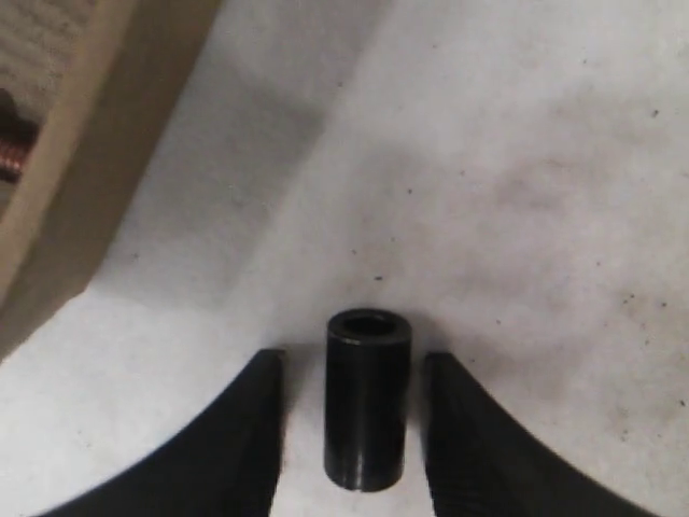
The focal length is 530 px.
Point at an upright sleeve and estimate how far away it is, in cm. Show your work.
Pixel: (366, 414)
Endpoints: (363, 491), (370, 309)
Size in the image = sqrt((370 - 363)^2 + (491 - 309)^2) = 182 px
True size ≈ 3.7 cm
Distance from the camera = focal length * true size / size in the image = 530 * 3.7 / 182 = 10.8 cm
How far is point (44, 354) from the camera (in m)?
0.123
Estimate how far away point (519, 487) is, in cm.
7.2
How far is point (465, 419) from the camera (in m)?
0.097
